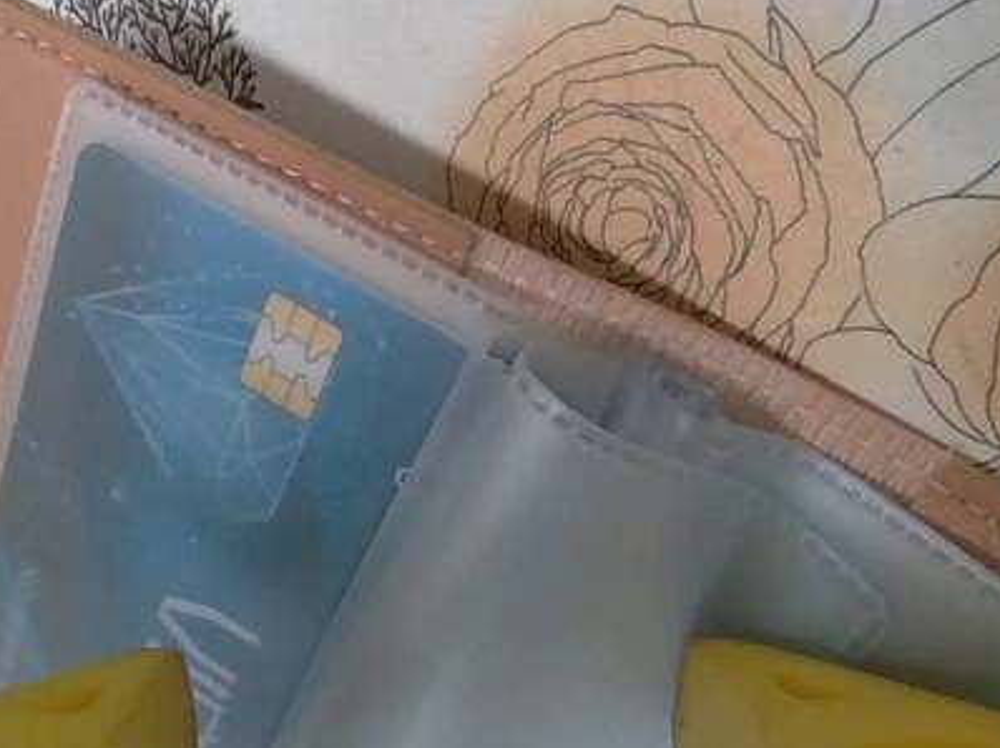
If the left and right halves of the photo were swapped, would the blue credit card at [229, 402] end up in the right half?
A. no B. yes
B. yes
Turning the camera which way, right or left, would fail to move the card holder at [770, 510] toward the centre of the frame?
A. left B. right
A. left
